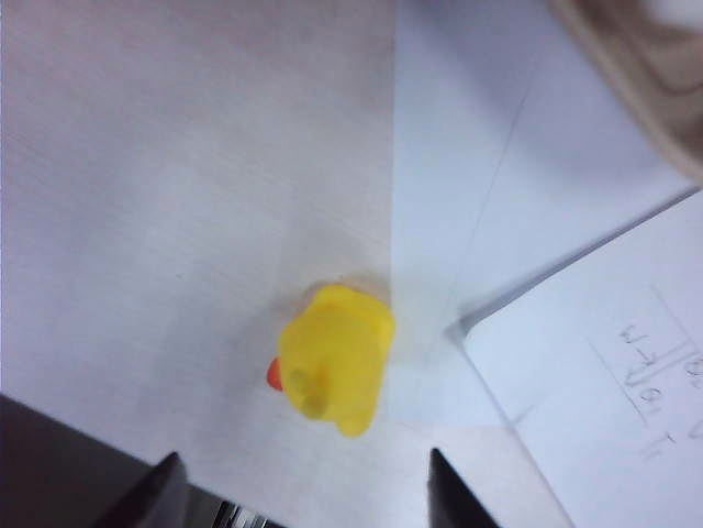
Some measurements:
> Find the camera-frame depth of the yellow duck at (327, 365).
That's 15.4 cm.
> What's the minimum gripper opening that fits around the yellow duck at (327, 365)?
The yellow duck at (327, 365): about 3.7 cm.
